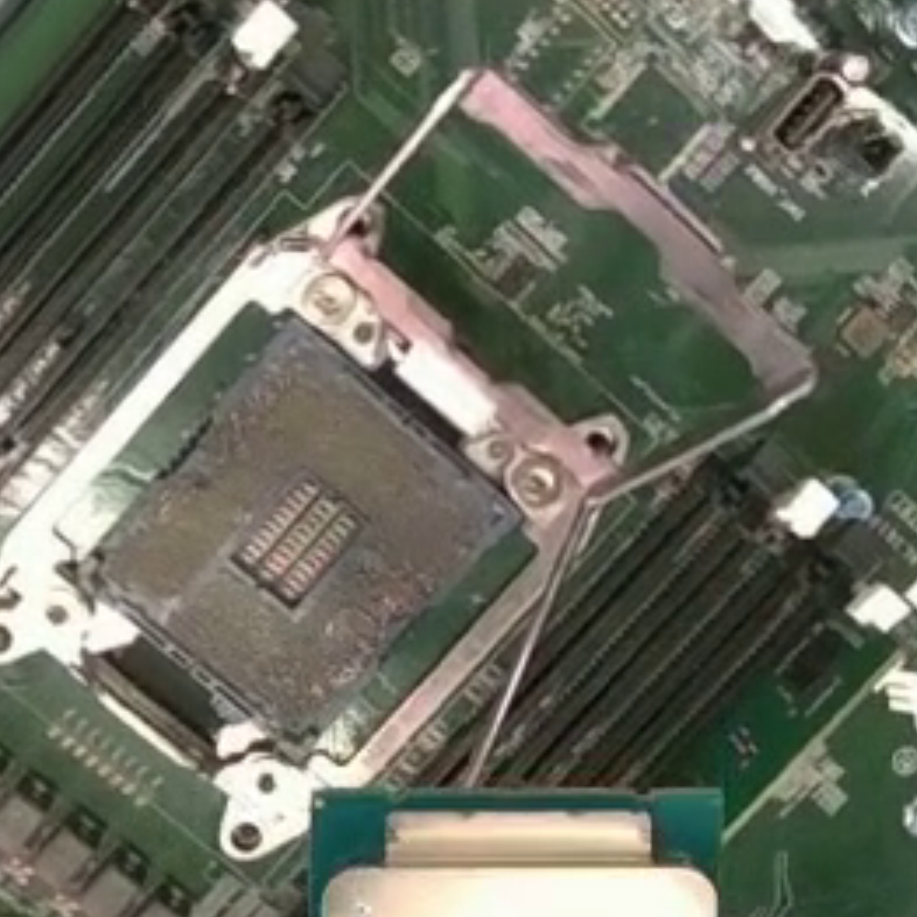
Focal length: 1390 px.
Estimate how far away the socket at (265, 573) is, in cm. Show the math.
Actual span ≈ 8.6 cm
Edge pixels: (132, 729), (460, 347)
Span in the image = √((460 − 132)² + (729 − 347)²) = 503 px
Depth = focal length × actual span / span in the image = 1390 × 8.6 / 503 = 23.8 cm
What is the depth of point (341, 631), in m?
0.240
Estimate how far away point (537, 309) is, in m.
0.238
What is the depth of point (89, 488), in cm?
23.6
